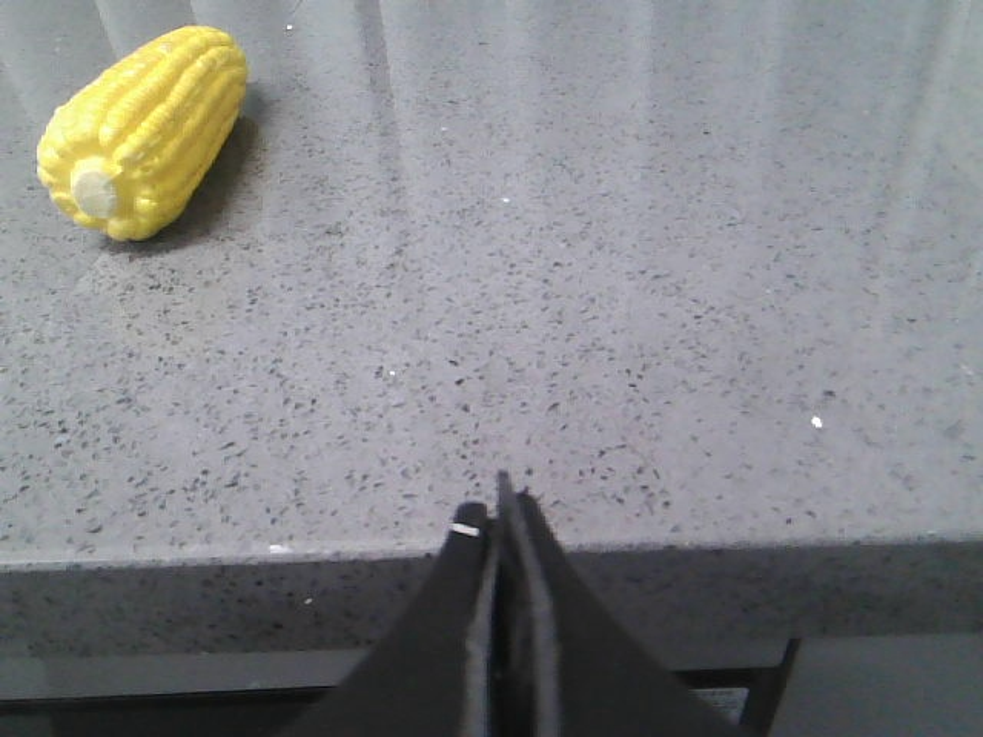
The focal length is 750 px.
How far must I push the gripper forward so the fingertips line up with the cob? A rough figure will do. -> ~6 inches
Is the gripper to the left of the cob in the image? Yes or no? -> no
How big a vertical shift, in the gripper's frame, aims the gripper at the cob? A rough figure will do. -> up by 2 inches
